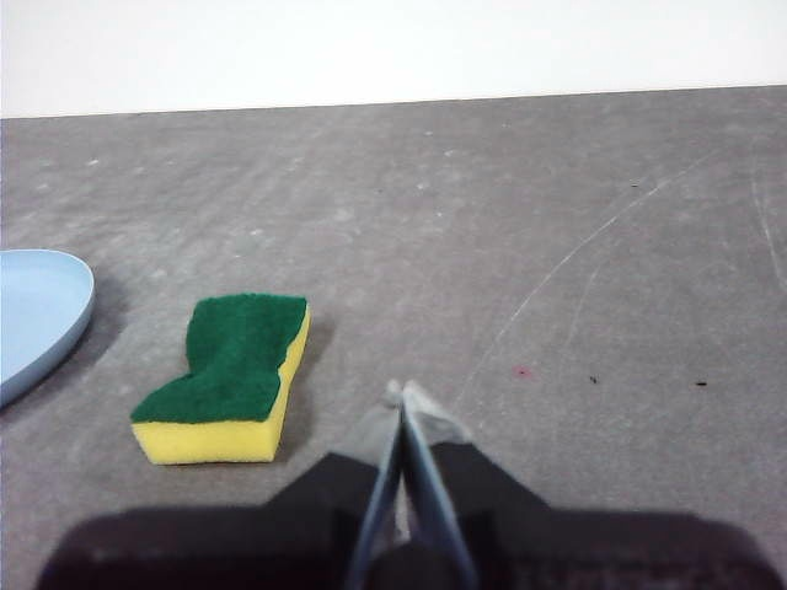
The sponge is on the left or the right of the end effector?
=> Left
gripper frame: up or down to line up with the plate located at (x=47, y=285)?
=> Down
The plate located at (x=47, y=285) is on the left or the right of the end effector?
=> Left
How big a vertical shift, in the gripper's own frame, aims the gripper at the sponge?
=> Down 6.8 centimetres
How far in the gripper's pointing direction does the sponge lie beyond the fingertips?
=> Approx. 9.9 centimetres
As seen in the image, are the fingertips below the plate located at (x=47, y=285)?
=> Yes
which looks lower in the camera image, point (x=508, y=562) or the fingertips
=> Point (x=508, y=562)
